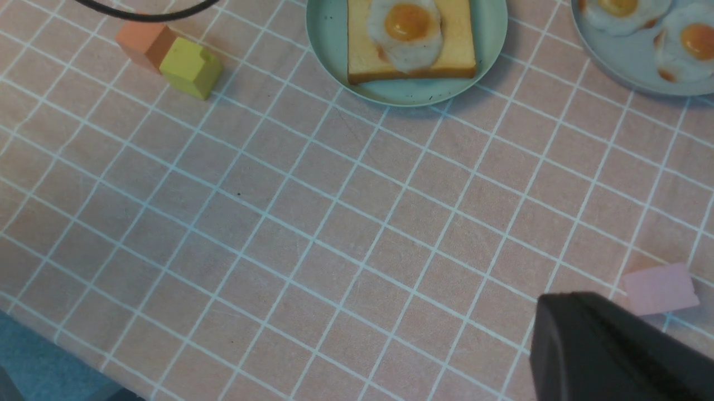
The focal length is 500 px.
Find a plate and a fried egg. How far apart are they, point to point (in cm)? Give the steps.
Plate: at (400, 92), depth ≈ 46.7 cm
Fried egg: at (403, 20), depth ≈ 45.4 cm
Offset in the image plane ≈ 6.2 cm
Depth offset = 46.7 - 45.4 = 1.3 cm
Distance = √(offset in the image plane² + depth offset²) = √(6.2² + 1.3²) = 6.3 cm
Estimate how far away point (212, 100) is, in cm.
47.0
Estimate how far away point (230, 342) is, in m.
0.409
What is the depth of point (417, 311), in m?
0.415
